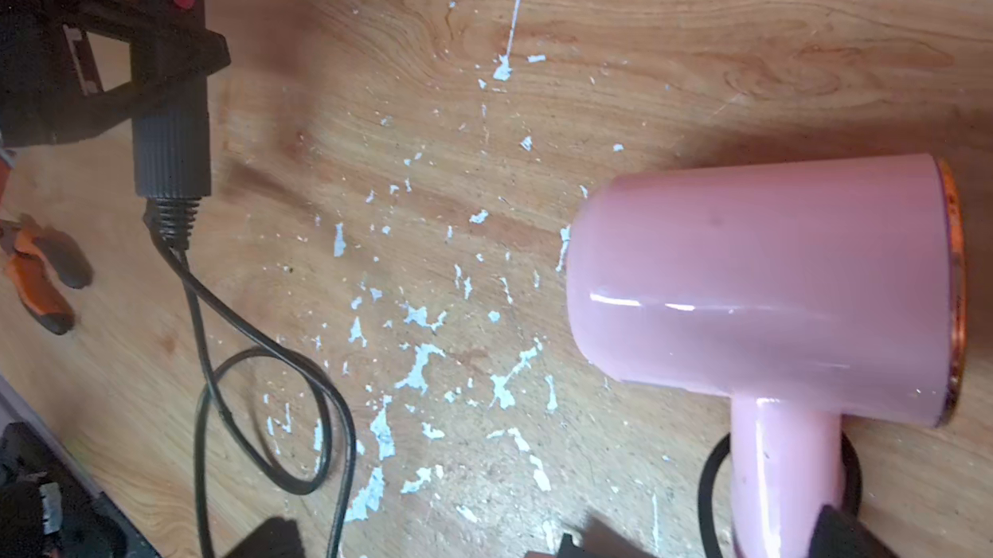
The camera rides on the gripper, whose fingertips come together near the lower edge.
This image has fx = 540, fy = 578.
**Question:** Shift the hand to face the pink hair dryer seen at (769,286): how much over and up or down? Round it.
**Answer:** Right by 6cm, then up by 1cm.

**Question:** Let me know the depth of the pink hair dryer. Round it.
**Answer:** 15cm.

